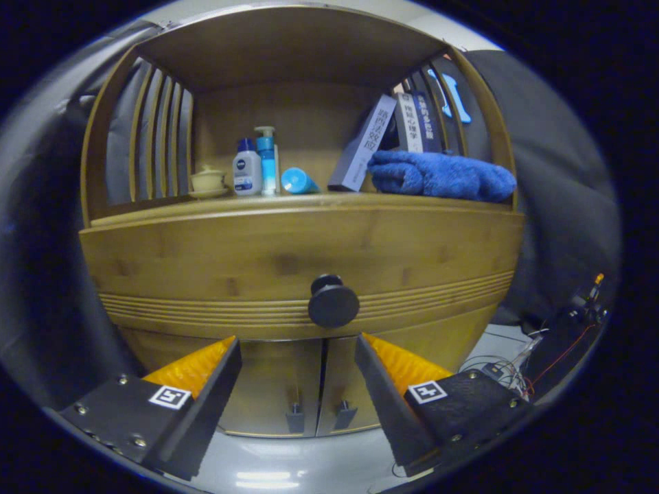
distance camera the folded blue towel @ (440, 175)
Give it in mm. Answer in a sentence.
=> The folded blue towel @ (440, 175) appears at a camera distance of 197 mm.
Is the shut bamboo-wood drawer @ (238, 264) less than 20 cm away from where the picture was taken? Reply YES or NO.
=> YES
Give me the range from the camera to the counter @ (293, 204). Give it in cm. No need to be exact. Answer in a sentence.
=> Seen from the camera, the counter @ (293, 204) lies at a depth of 17 cm.
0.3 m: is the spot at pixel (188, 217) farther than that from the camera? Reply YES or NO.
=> NO
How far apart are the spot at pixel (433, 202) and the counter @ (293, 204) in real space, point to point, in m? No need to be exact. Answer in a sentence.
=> The distance separating the spot at pixel (433, 202) and the counter @ (293, 204) is roughly 0.13 m.
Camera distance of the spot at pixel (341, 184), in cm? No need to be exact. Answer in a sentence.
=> The camera sees the spot at pixel (341, 184) at a depth of 37 cm.
